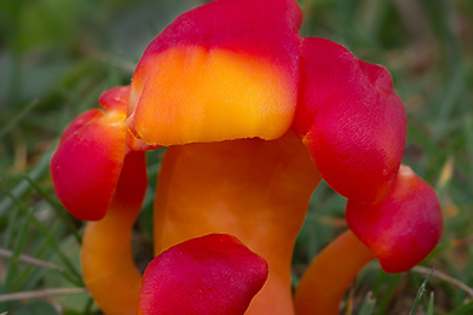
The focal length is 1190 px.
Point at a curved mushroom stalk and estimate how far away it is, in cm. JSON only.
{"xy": [261, 225], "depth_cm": 16.3}
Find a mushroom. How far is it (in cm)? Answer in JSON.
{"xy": [242, 188], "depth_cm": 16.1}
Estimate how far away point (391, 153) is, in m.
0.15
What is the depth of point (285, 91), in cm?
14.6
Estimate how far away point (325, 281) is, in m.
0.17
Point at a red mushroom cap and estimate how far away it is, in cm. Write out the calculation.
Position in the image: (221, 73)
Edges: (131, 128), (301, 20)
Size in the image = √((301 - 131)² + (128 - 20)²) = 201 px
Actual size ≈ 2.5 cm
Distance = focal length · actual size / size in the image = 1190 · 2.5 / 201 = 14.8 cm
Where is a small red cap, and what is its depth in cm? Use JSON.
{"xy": [200, 288], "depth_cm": 14.8}
